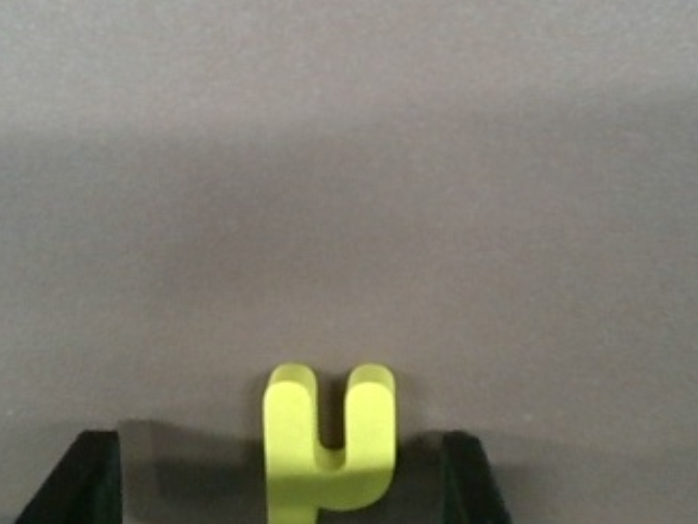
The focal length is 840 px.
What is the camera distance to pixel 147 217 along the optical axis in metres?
0.148

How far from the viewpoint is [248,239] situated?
148 mm

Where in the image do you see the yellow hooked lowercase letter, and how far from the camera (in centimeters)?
[325, 458], 15.3 centimeters

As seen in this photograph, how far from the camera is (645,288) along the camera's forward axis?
0.146 metres

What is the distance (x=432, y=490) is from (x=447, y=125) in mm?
68

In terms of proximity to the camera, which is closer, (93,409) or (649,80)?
(649,80)

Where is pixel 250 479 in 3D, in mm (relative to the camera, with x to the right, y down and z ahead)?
(-19, 41, 160)

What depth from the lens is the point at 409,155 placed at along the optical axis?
142mm

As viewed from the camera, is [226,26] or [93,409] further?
[93,409]

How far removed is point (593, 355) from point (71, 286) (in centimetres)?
9.5

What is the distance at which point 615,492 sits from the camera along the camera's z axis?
0.515ft

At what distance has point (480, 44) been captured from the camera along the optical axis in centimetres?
13.6

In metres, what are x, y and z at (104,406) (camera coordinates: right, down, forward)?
(-0.046, 0.027, 0.158)

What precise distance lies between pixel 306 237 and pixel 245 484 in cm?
5.0

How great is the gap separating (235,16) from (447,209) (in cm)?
4.9

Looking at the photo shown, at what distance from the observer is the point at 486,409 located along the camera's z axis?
15.4 cm

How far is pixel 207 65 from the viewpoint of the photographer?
140mm
